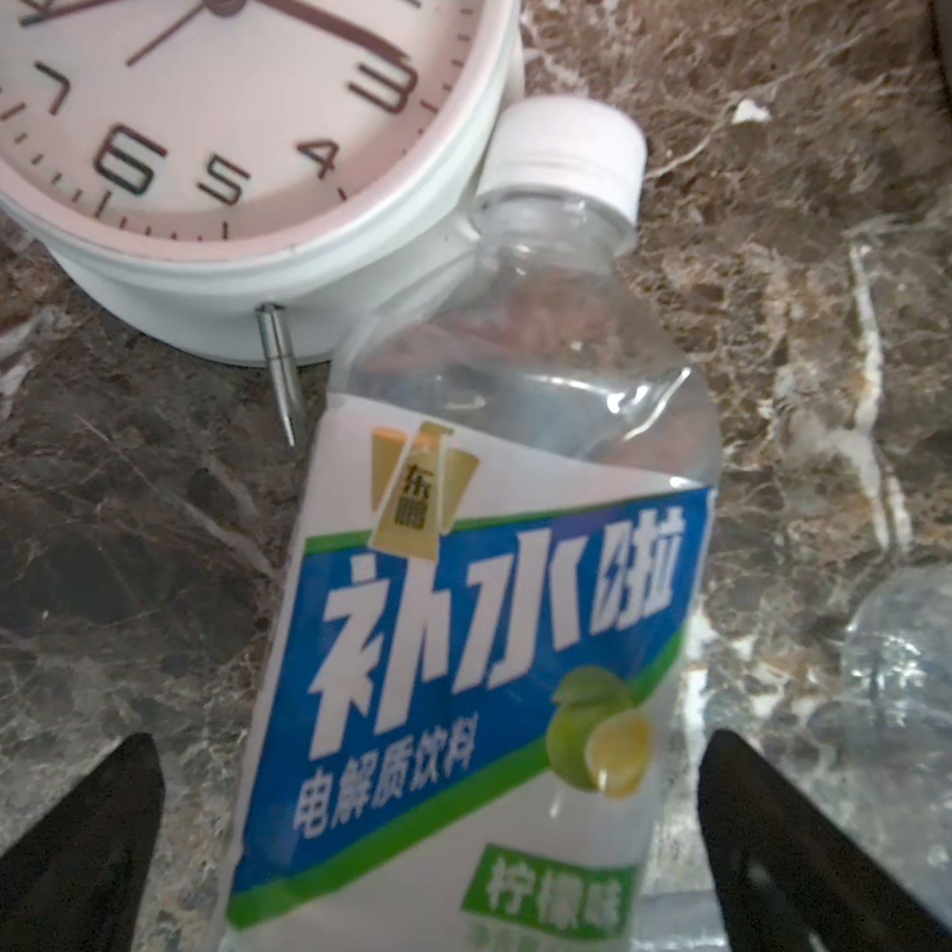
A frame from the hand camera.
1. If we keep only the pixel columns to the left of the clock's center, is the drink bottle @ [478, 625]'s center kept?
No.
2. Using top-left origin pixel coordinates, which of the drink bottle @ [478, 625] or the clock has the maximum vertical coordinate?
The drink bottle.
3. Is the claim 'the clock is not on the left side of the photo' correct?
No.
